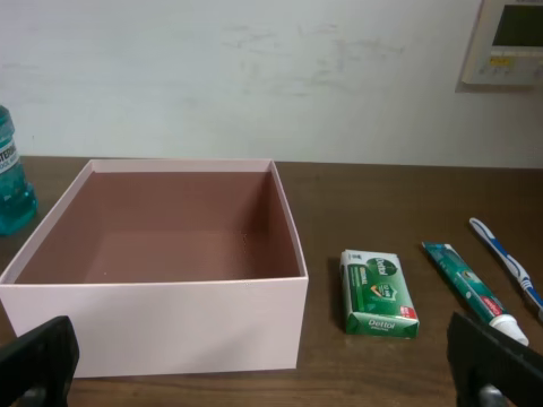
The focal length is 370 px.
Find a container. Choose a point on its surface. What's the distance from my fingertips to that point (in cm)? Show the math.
Where the fingertips would meet: pixel (251, 337), depth ≈ 9.5 cm
Container: pixel (267, 356), depth ≈ 26.6 cm
Ahead = object depth − fingertip depth = 26.6 − 9.5 = 17.1 cm
Right of the fingertips ≈ 1.1 cm
Down from the fingertips ≈ 7.7 cm
Total distance = √(ahead² + right² + down²) = √(17.1² + 1.1² + 7.7²) = 18.8 cm
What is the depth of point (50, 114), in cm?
58.9
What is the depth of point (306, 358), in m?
0.288
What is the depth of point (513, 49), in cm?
52.9
